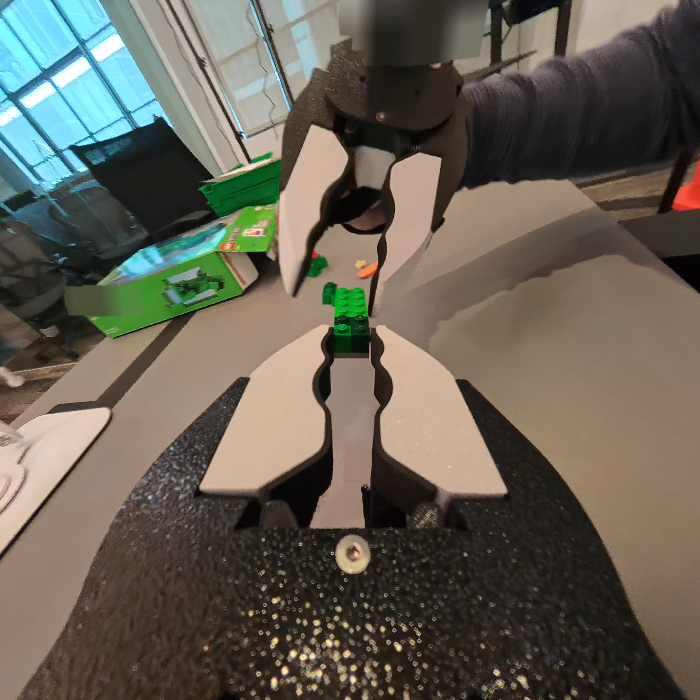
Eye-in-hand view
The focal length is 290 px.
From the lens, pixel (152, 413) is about 32.1 centimetres away.
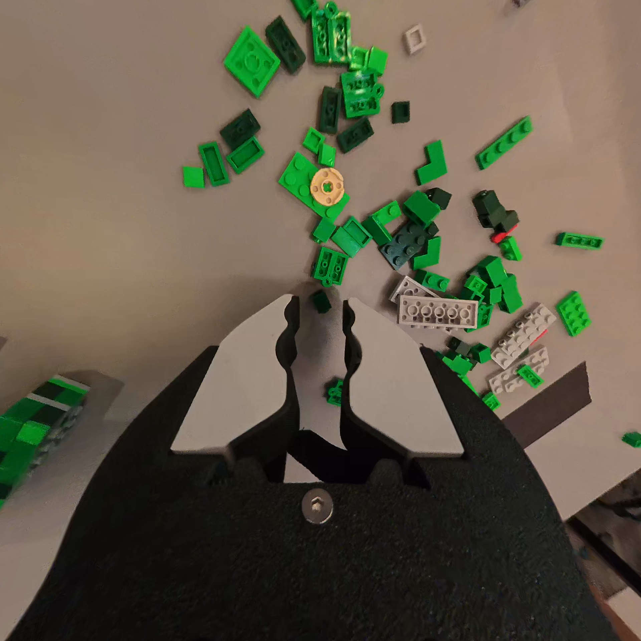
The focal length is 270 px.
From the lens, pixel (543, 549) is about 4.7 centimetres away.
